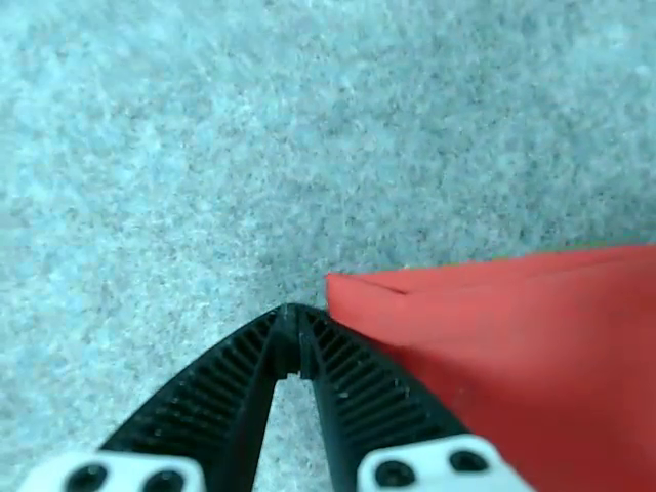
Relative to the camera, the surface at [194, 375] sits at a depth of 10 cm.
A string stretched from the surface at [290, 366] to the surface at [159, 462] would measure 5 cm.
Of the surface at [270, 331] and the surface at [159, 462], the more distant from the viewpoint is the surface at [270, 331].
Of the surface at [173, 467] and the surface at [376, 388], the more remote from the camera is the surface at [376, 388].
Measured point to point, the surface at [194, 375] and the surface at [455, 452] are 5 cm apart.
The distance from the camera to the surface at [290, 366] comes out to 12 cm.
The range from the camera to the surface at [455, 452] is 8 cm.
